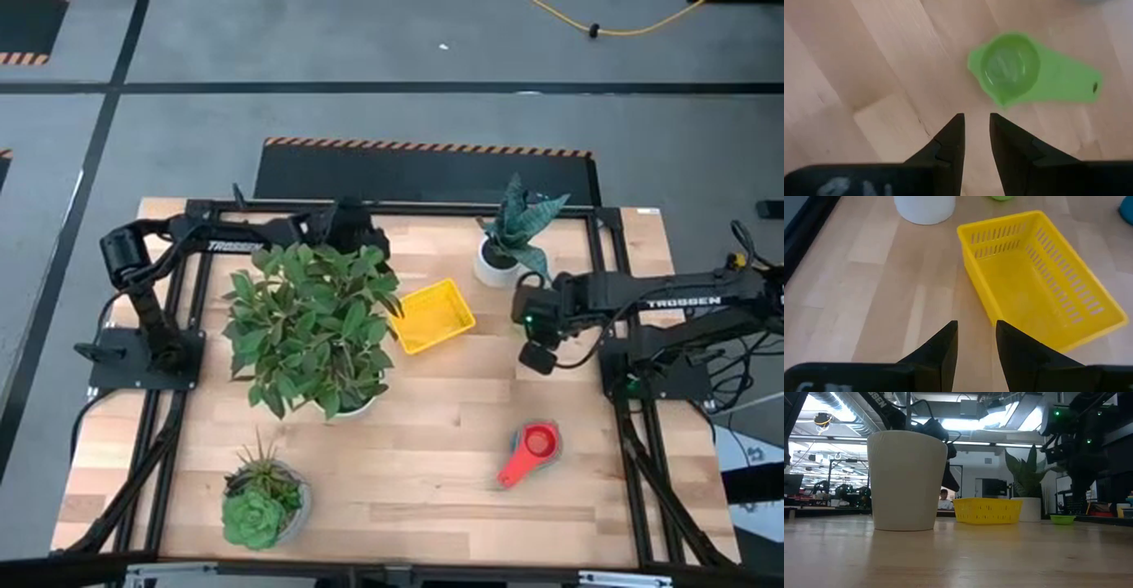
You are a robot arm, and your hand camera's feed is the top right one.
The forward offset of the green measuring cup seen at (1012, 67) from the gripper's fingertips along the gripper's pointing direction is 2.3 in.
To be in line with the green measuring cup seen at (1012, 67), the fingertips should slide 1.2 in to the right.
